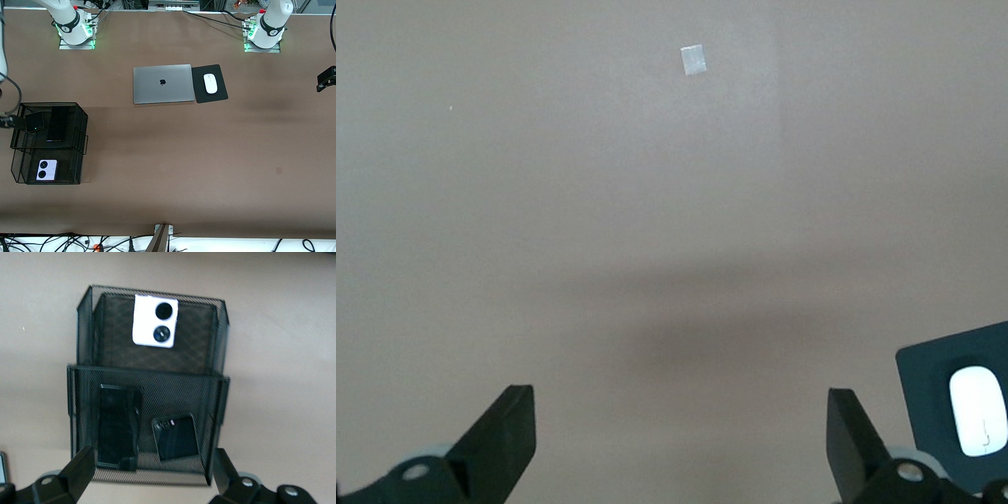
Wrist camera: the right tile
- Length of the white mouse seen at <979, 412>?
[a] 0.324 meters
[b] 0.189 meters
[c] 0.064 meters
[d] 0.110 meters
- d
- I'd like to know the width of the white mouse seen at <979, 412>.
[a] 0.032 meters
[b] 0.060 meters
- b
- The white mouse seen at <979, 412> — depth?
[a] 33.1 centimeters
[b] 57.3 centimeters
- b
